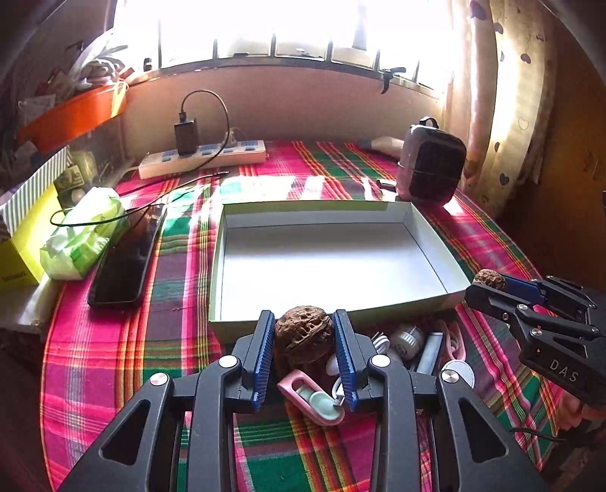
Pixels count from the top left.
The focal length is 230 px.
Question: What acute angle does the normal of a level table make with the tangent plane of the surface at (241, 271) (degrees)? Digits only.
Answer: 89

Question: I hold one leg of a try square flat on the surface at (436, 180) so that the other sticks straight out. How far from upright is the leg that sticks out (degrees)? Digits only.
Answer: 87

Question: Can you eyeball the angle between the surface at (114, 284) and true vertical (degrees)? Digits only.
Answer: 88

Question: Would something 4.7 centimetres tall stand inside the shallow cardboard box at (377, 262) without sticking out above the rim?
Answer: no

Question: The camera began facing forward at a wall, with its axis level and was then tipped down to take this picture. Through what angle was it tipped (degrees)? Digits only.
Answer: 43

